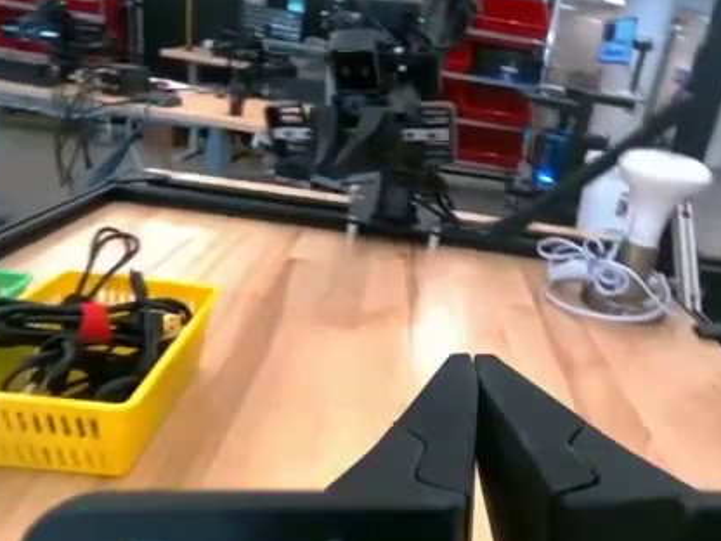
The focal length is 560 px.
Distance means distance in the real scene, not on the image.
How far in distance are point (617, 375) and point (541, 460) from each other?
1.613ft

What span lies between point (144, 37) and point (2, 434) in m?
5.407

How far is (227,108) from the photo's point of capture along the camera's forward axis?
2.319 meters

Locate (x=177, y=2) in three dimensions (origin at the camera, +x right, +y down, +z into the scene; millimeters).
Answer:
(-1501, -2226, 4917)

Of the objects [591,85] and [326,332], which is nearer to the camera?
[326,332]

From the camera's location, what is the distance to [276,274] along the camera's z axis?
0.635 m

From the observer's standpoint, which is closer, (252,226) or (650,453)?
(650,453)

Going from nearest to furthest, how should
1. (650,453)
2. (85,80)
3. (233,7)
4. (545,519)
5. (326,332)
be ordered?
(545,519) → (650,453) → (326,332) → (85,80) → (233,7)

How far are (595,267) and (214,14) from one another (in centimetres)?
502.7

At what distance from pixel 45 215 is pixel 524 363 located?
54.3 cm

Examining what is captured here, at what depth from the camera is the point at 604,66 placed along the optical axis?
14.095ft

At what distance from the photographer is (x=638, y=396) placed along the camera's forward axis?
463 millimetres

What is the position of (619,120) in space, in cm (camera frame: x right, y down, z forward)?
(192.7, -111.5, 399.6)

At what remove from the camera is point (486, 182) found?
16.048 ft

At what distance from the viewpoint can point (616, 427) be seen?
0.416 meters

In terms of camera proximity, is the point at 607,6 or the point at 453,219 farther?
the point at 607,6

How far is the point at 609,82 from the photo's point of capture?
4.289 m

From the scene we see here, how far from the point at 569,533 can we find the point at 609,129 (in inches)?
177.88

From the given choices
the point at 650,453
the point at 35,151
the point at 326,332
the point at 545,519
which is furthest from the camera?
the point at 35,151

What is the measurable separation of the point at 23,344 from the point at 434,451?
0.353 meters

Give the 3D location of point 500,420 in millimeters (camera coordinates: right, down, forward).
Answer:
(21, 22, 80)

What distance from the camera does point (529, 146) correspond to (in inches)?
181.77

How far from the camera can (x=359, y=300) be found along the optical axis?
23.41 inches
